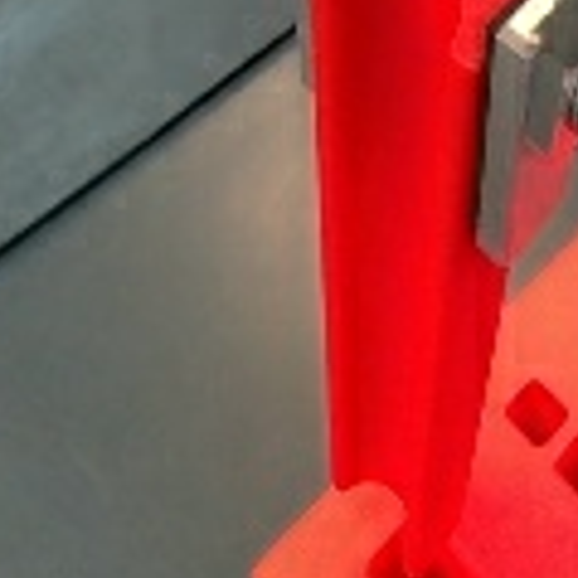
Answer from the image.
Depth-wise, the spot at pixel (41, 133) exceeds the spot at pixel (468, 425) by 25.8 cm.
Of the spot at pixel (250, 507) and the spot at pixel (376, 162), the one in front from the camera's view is the spot at pixel (376, 162).
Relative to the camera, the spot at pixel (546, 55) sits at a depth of 10.4 cm.
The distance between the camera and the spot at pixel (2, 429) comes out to 36.6 cm.
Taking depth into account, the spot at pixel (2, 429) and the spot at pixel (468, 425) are 25.7 cm apart.
